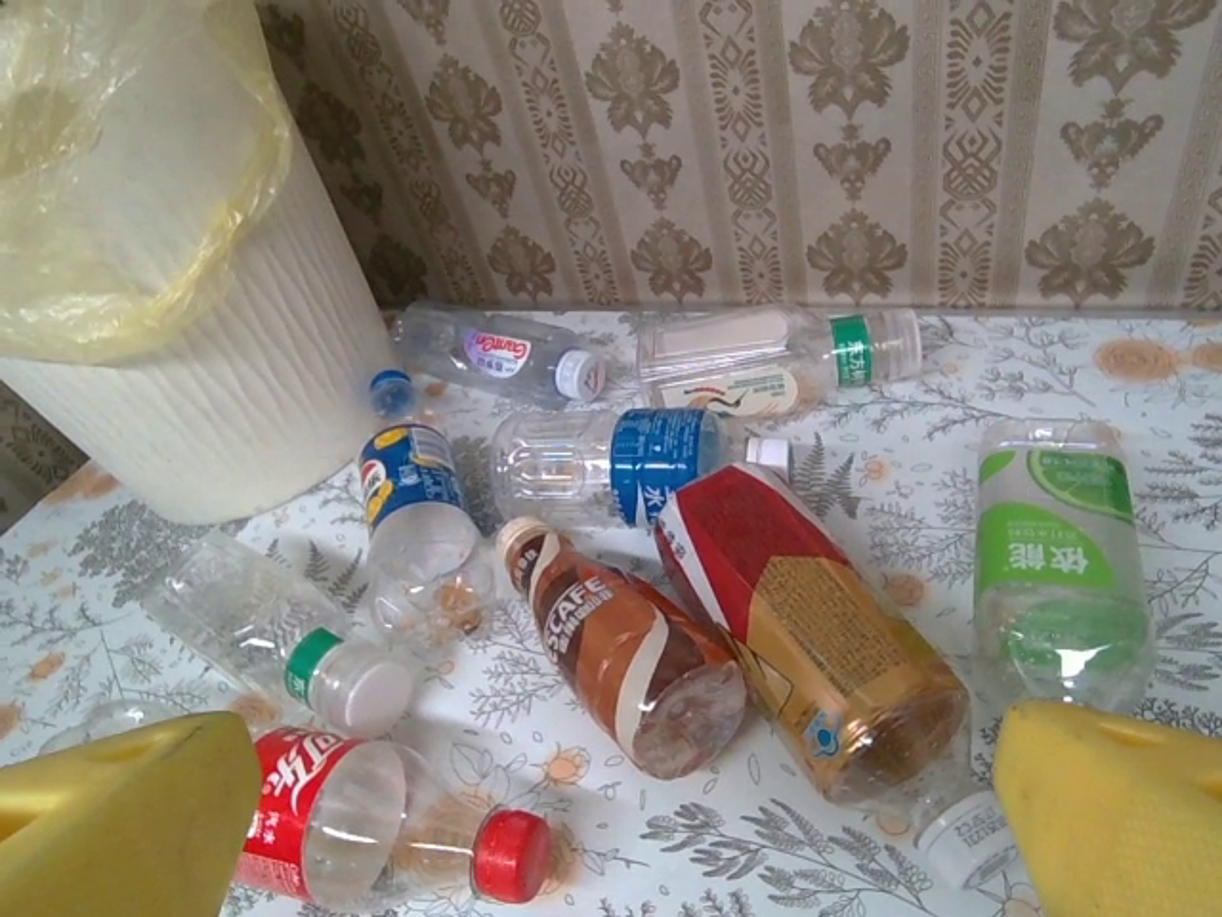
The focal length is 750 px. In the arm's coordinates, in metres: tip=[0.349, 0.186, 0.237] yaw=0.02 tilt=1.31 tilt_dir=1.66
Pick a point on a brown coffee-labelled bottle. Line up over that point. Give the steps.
Brown coffee-labelled bottle: pixel (619, 648)
Spot straight below the gripper: below the picture
Offset right in the picture ≈ -0.039 m
Offset up in the picture ≈ 0.128 m
Picture right, in the arm's axes = (cos(yaw), sin(yaw)) = (cos(0.02), sin(0.02)) = (1.000, 0.020)
Picture up, in the arm's axes = (-sin(yaw), cos(yaw)) = (-0.020, 1.000)
Move = offset right × picture right + offset up × picture up = -0.039 × (1.000, 0.020) + 0.128 × (-0.020, 1.000) = (-0.042, 0.127) m
Target = tip + move = (0.349, 0.186) + (-0.042, 0.127) = (0.307, 0.313) m
Distance to move = √((-0.042)² + 0.127²) = 0.134 m
Lined up before moving (within 0.02 m)? 0.134 ≥ 0.02, so no
